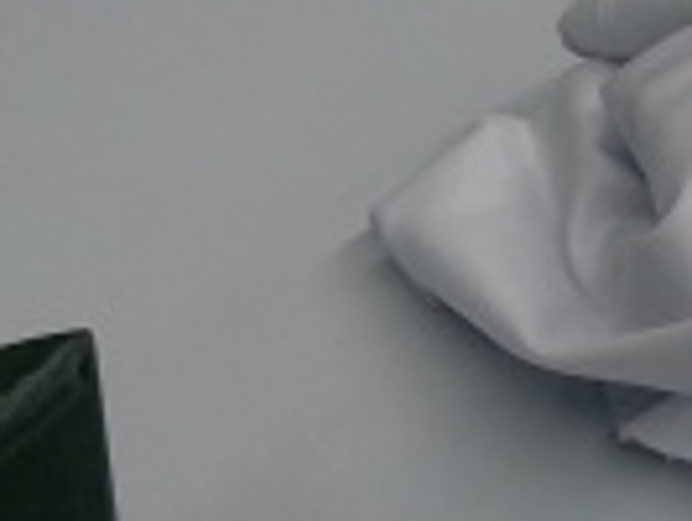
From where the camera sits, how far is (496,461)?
0.757 ft

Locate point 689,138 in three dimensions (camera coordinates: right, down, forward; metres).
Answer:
(0.063, -0.023, 0.201)

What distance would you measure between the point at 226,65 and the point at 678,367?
182 millimetres

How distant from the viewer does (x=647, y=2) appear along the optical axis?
0.817ft

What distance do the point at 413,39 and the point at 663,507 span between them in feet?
0.563

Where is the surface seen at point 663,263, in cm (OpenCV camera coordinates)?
(5.5, 0.0, 19.1)

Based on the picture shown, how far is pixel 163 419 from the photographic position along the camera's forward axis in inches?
9.62

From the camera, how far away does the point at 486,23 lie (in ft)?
1.132

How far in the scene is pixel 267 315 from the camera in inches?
10.36

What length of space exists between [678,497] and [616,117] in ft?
0.261

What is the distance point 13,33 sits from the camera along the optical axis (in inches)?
13.51

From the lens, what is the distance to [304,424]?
24.1 centimetres

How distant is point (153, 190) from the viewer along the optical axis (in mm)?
295

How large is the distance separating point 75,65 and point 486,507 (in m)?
0.179

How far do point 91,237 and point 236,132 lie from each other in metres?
0.049

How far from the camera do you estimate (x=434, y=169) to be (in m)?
0.259

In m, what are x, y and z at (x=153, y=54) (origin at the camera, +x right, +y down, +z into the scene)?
(-0.052, -0.057, 0.335)
